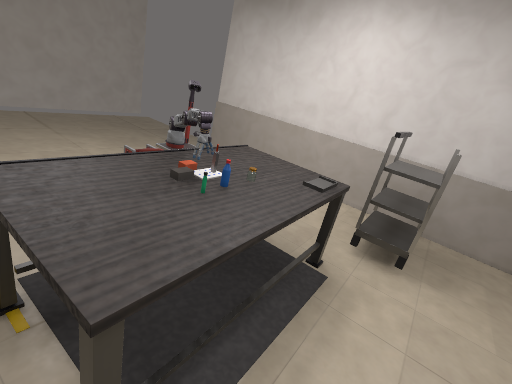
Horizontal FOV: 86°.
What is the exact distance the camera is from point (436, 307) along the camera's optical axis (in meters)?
2.552

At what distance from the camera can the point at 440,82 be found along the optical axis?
3.635m

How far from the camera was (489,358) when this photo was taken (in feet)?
6.913

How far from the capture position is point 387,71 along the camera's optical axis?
3966 mm

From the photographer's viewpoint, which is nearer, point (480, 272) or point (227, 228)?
point (227, 228)

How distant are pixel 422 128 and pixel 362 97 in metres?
0.975

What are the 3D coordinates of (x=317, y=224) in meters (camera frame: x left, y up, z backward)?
(-0.822, -0.434, -3.648)

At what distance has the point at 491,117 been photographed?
340.5cm

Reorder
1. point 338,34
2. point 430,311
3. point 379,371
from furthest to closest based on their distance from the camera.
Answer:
point 338,34 > point 430,311 > point 379,371

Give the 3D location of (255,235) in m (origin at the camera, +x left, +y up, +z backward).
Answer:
(0.002, -0.209, -1.312)

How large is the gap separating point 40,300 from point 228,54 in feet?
17.098

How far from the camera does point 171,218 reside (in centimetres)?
128.5

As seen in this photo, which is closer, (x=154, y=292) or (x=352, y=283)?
(x=154, y=292)

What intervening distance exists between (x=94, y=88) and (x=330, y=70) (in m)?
5.680

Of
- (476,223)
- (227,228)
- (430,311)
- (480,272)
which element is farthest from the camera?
(476,223)

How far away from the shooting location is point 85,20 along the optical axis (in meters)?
6.035

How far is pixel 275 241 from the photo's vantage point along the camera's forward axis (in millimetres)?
3005

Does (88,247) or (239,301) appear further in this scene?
(239,301)

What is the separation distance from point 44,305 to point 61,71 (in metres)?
6.278

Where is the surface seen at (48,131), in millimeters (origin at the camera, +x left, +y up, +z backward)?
(3571, 1041, -4699)

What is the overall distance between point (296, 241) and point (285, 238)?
129 mm

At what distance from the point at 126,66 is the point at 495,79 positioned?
757.2cm

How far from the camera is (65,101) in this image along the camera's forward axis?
6.326 m
